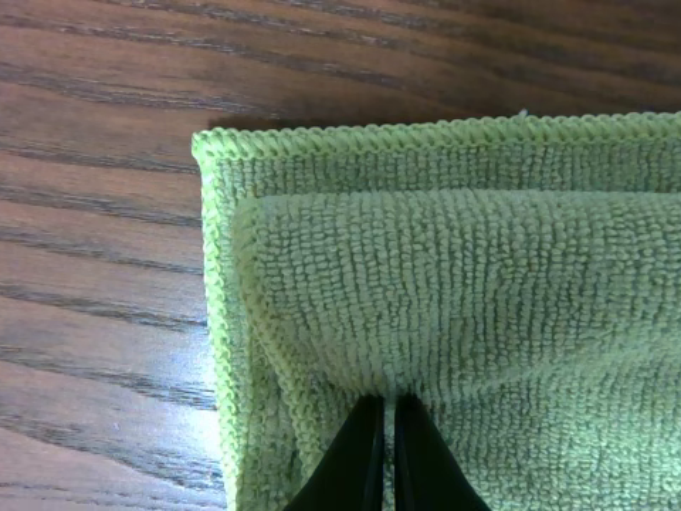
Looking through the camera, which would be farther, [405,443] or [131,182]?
[131,182]

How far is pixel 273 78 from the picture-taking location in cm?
8.8

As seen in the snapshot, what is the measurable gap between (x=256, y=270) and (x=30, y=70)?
58 mm

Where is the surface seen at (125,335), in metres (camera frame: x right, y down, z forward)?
(-0.045, 0.017, 0.101)

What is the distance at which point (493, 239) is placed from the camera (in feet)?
0.254

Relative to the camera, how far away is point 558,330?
79 millimetres

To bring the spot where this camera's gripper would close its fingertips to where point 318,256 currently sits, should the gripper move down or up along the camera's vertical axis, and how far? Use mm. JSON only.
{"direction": "up", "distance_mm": 34}

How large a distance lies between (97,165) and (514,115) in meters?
0.081

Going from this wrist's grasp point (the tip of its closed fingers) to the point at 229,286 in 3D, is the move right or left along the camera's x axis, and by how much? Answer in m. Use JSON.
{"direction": "left", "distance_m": 0.029}

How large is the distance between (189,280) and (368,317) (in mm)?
39

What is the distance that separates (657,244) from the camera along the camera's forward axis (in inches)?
2.93

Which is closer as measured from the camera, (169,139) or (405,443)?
(405,443)

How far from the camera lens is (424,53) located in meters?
0.084

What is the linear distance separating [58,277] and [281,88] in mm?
60

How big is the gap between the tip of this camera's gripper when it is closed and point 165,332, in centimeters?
4.8

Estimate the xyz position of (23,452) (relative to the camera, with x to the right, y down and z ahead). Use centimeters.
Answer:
(-7.0, 4.4, 10.9)

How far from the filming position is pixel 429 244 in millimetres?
78

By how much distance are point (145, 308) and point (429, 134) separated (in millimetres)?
67

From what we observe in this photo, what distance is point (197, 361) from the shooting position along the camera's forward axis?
0.101 meters

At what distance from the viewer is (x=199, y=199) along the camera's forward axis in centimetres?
9.4

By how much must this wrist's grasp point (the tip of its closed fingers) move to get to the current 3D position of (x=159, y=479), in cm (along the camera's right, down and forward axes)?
(-4.9, 1.6, 1.2)

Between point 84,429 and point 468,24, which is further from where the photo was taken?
point 84,429

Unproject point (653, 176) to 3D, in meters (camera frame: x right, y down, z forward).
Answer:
(0.057, -0.015, 0.079)

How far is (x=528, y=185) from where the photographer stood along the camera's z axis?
0.269 ft

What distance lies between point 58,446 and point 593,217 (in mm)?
121
